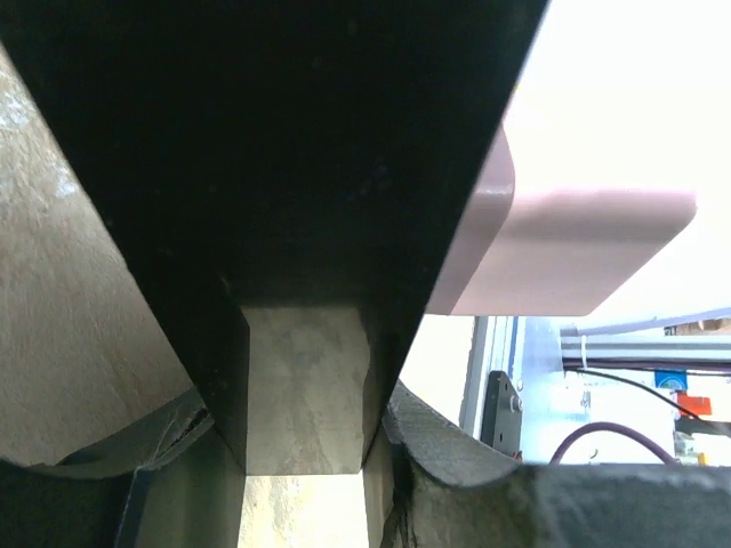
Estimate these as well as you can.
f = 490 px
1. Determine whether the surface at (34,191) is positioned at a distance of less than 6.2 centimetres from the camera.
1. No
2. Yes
1.
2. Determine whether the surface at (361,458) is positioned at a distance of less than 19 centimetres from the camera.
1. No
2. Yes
2.
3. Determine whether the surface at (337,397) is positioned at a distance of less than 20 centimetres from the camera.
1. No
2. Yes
2.
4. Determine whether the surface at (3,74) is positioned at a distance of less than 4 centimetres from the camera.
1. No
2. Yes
1.
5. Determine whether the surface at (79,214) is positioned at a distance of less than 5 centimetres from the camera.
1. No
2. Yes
1.
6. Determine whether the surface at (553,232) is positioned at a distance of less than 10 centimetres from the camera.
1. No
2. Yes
2.
